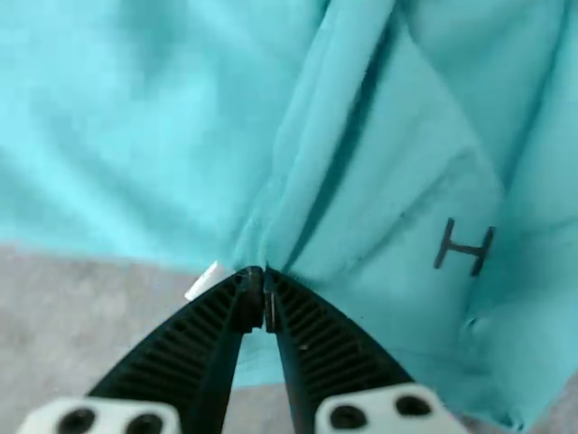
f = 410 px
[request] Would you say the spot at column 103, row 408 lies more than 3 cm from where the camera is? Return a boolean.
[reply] true
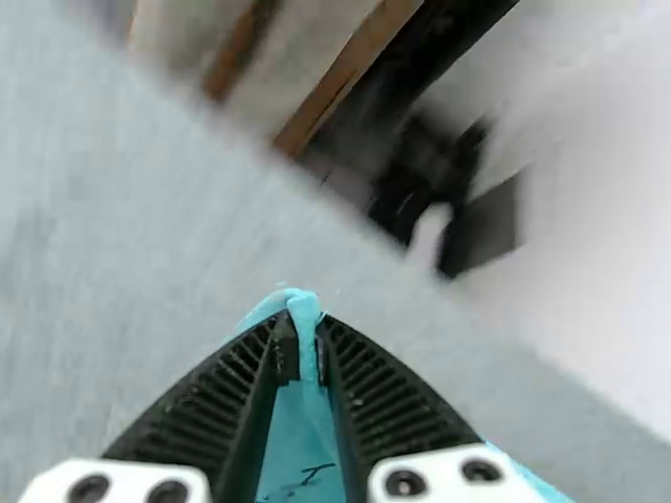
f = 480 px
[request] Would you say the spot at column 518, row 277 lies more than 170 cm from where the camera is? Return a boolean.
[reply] false
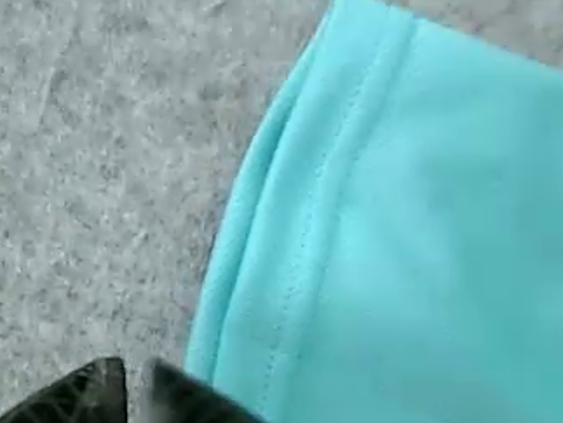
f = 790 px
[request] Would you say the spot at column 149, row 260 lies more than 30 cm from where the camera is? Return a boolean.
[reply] false
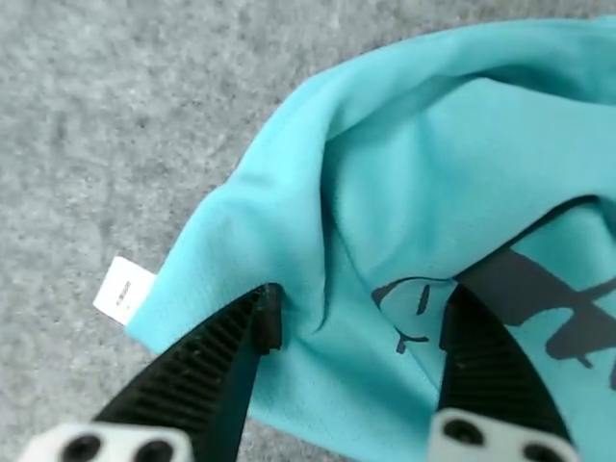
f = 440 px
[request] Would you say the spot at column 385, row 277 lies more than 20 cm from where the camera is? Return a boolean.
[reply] false
